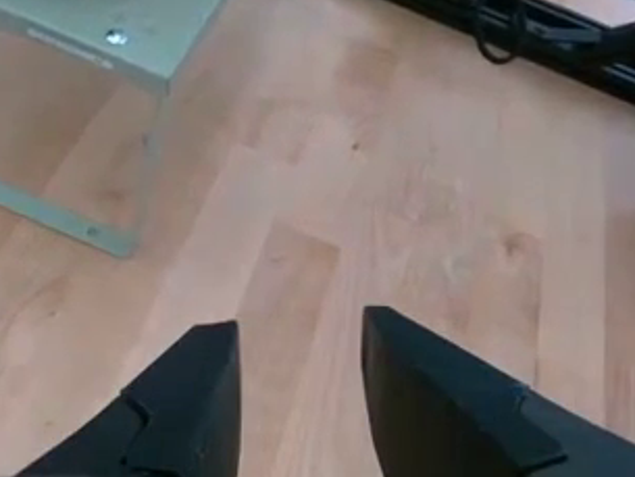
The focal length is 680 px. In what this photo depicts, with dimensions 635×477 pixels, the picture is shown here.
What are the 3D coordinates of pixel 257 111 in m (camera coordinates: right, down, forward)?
(-0.046, -0.094, 0.493)

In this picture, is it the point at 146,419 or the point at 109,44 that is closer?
the point at 146,419

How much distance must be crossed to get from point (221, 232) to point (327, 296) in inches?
3.07

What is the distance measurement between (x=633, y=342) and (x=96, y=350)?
35.5 centimetres

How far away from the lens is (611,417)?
0.44 m

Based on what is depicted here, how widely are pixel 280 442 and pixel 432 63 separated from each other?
1.180ft

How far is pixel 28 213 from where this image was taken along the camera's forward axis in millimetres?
386

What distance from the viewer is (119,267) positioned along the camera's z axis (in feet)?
1.28

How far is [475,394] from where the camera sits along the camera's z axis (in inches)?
3.02

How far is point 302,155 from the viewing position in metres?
0.48

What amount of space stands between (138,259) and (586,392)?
292mm

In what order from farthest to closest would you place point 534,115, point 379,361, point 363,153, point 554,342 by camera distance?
point 534,115 → point 363,153 → point 554,342 → point 379,361

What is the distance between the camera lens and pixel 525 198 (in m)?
0.53

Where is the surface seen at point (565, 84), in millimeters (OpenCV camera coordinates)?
(219, -139, 629)

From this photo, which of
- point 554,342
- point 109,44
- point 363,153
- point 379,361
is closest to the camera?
point 379,361

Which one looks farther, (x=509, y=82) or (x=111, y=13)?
(x=509, y=82)

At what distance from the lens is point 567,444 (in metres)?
0.07

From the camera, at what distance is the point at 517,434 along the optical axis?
68 millimetres

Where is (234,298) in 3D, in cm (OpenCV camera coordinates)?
(-5.1, 3.6, 40.3)

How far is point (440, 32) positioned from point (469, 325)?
293mm

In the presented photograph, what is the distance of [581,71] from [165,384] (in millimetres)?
631

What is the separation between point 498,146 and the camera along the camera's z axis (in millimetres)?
554

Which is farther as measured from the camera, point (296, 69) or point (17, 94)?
point (296, 69)
